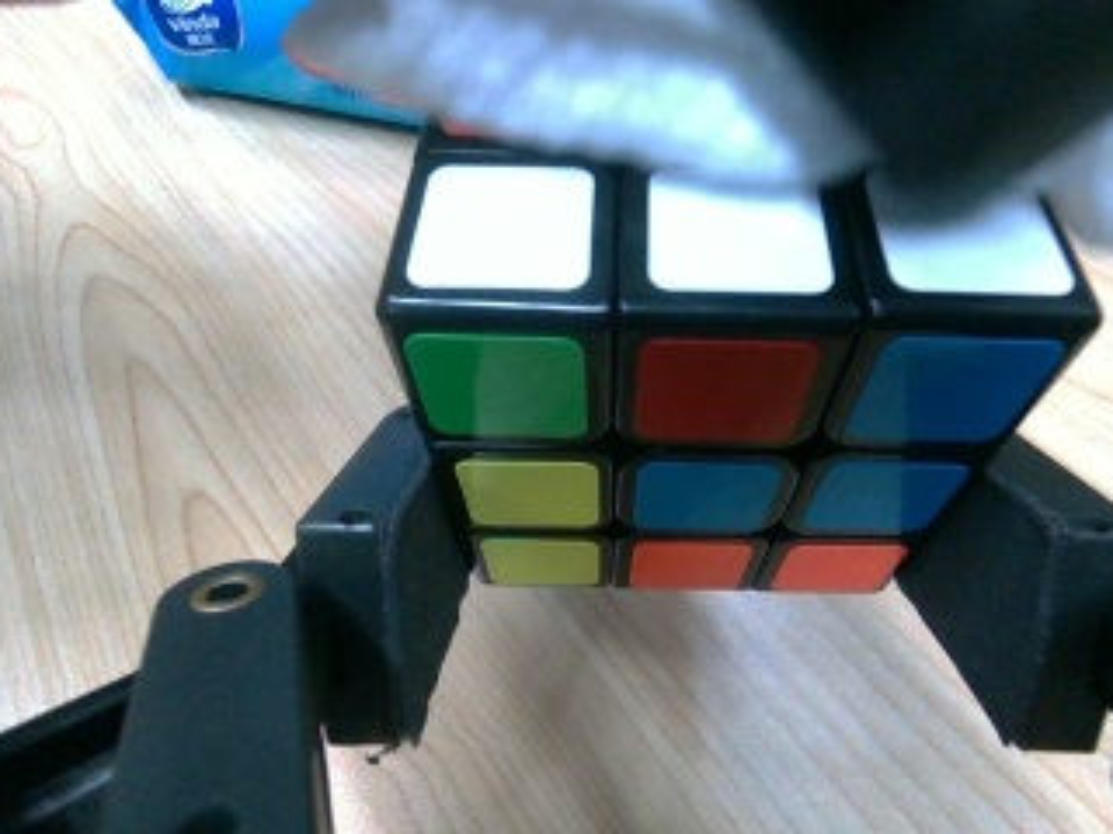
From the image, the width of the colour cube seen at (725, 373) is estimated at 5.3 centimeters.
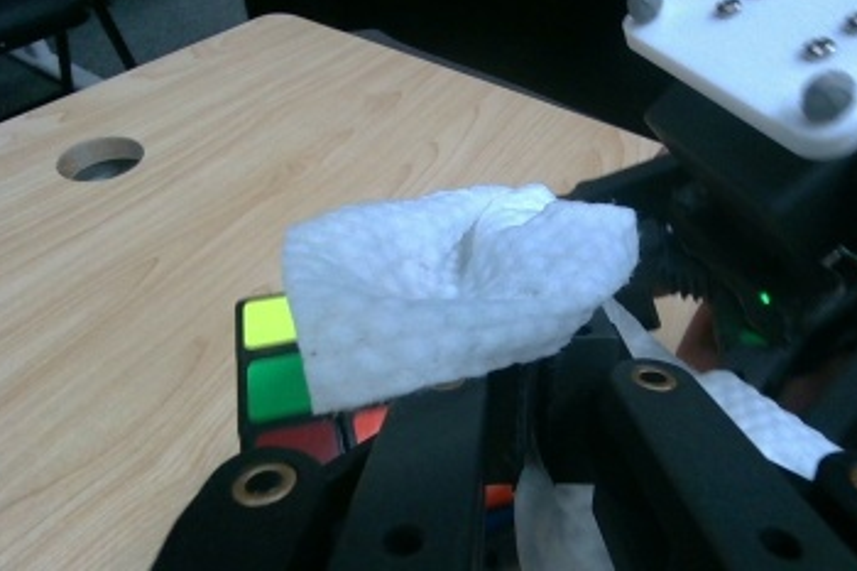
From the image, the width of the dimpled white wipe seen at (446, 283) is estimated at 5.6 centimeters.
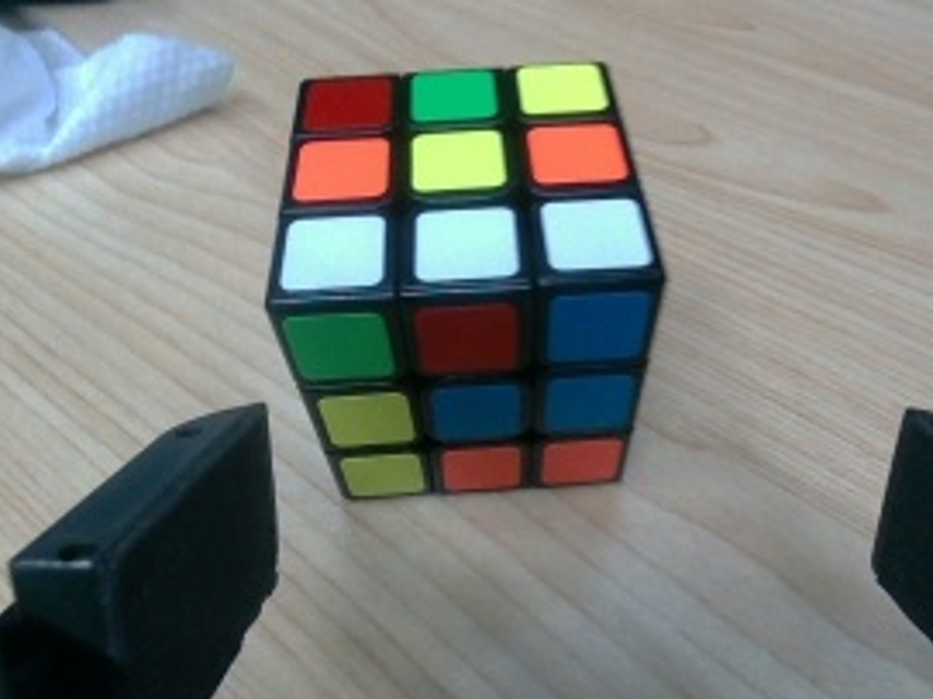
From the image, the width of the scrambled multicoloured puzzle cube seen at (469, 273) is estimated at 5.0 centimeters.
